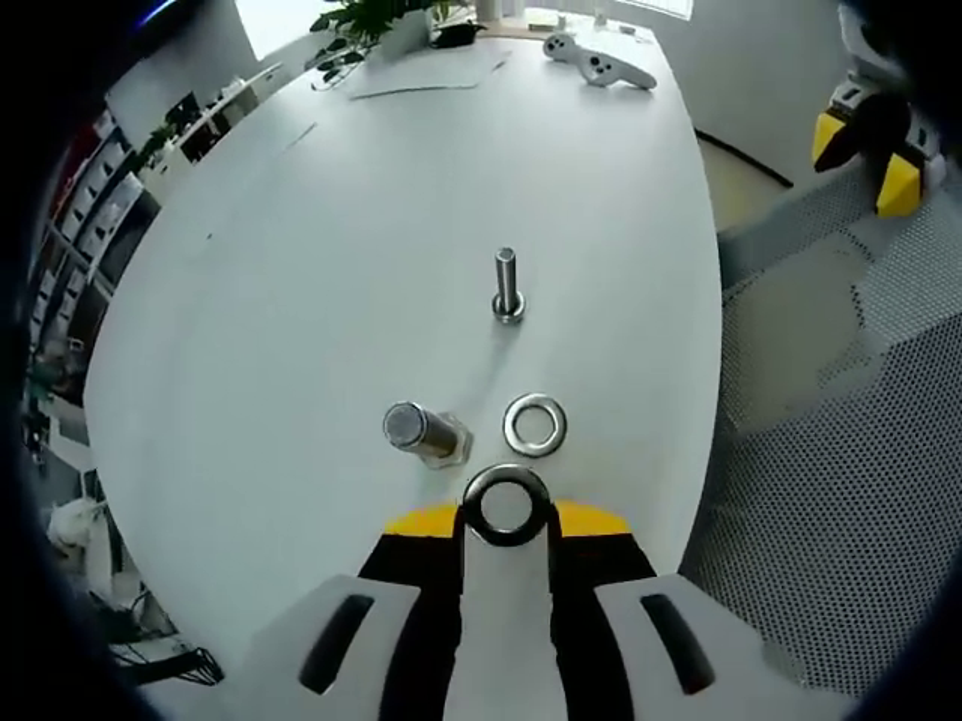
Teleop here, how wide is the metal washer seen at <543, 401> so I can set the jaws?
3.6 centimetres.
